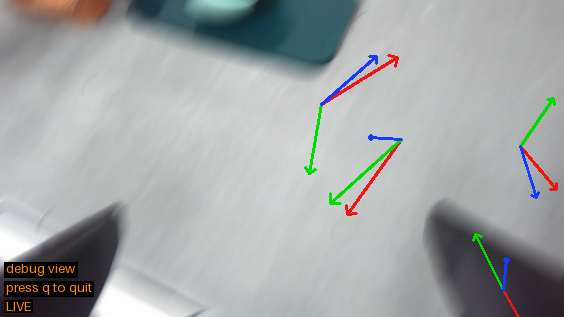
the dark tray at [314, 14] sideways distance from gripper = right 0.045 metres
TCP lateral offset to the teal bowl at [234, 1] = left 0.043 metres
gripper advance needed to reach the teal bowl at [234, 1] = 0.352 metres
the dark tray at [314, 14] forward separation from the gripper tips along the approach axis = 0.383 metres
